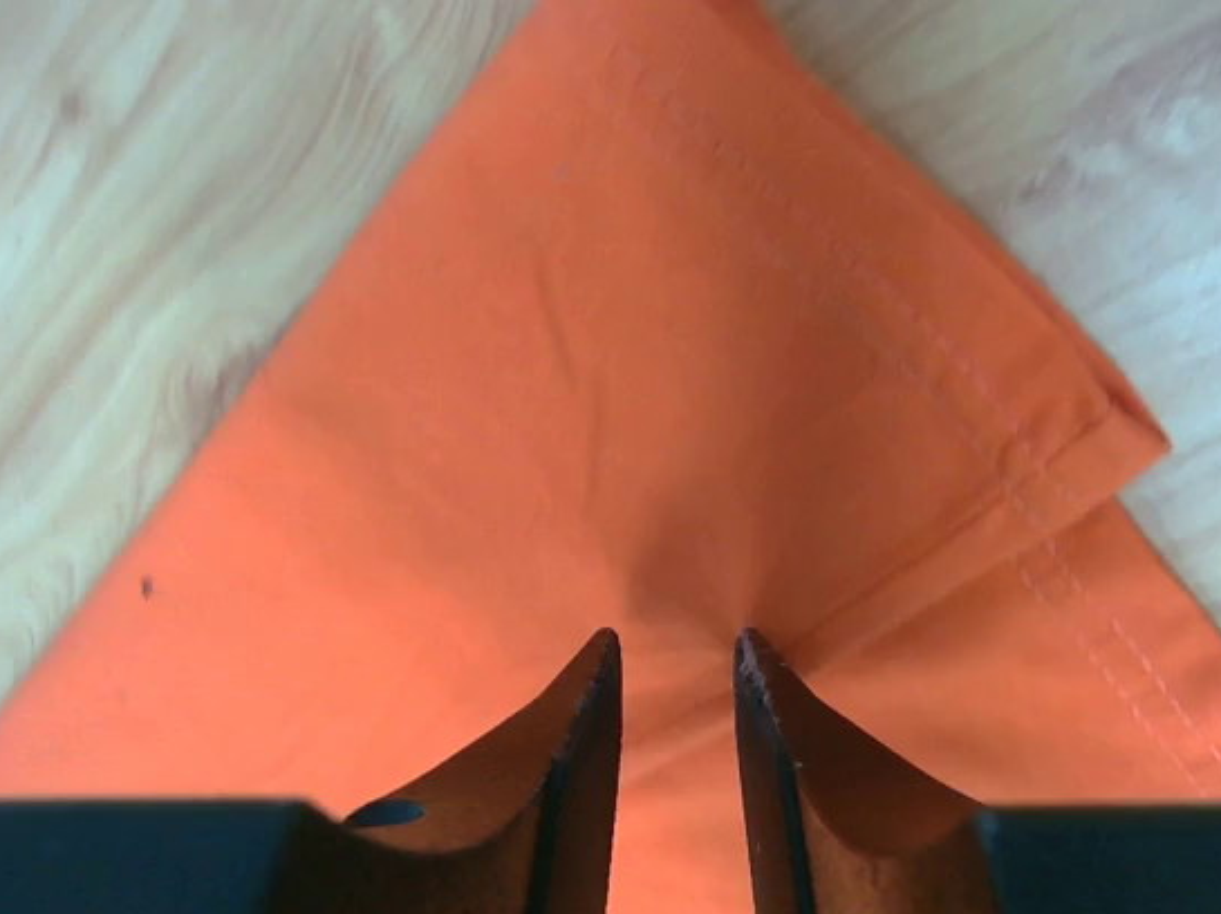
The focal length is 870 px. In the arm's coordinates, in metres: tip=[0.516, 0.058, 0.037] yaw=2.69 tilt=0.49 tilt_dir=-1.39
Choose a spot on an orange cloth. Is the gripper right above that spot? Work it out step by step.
Orange cloth: pixel (662, 364)
Going straight down, the gripper lands at: (687, 635)
Error right in the image ~ -0.003 m
Error up in the image ~ 0.048 m
Image right, in the arm's axes = (cos(yaw), sin(yaw)) = (cos(2.69), sin(2.69)) = (-0.900, 0.436)
Image up, in the arm's axes = (-sin(yaw), cos(yaw)) = (-0.436, -0.900)
Move = error right * image right + error up * image up = -0.003 * (-0.900, 0.436) + 0.048 * (-0.436, -0.900) = (-0.018, -0.045) m
Target = tip + move = (0.516, 0.058) + (-0.018, -0.045) = (0.498, 0.013) m
Length of the move = sqrt((-0.018)**2 + (-0.045)**2) = 0.048 m
Lined up (within 0.02 m)? 0.048 >= 0.02, so no
